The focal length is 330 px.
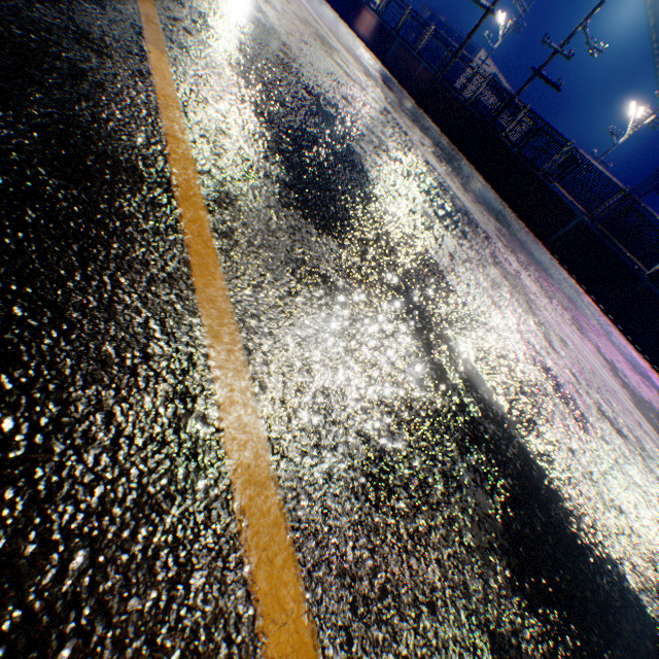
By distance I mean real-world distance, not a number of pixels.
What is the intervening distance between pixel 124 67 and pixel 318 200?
51.6 inches

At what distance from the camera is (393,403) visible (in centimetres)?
153

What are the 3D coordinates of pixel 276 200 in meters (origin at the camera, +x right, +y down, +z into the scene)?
(-0.32, -0.78, 2.00)

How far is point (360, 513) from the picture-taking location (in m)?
1.09

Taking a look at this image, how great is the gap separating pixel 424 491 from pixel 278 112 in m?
3.21

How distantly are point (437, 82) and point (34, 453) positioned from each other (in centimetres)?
1910

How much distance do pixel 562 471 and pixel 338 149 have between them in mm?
3395

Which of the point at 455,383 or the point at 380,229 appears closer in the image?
the point at 455,383

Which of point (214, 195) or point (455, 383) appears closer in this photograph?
point (214, 195)

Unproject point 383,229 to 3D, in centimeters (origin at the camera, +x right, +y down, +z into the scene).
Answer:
(47, -86, 284)

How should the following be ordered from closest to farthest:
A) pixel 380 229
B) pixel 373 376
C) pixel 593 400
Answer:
pixel 373 376 → pixel 380 229 → pixel 593 400

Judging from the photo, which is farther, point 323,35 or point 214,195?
point 323,35

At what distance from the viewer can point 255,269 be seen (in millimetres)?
1503

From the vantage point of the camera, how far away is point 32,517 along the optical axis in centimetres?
65

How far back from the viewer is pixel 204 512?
828mm

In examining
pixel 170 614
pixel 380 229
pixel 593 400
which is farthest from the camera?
pixel 593 400

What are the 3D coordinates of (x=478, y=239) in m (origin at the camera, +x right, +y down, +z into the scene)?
(2.33, -1.41, 5.16)

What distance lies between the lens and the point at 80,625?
0.61 metres

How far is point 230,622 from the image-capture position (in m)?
0.73

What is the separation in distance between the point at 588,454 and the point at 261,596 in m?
2.89

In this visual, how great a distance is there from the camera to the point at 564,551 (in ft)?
5.42

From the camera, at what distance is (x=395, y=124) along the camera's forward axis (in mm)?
7336

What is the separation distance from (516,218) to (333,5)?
69.0 feet
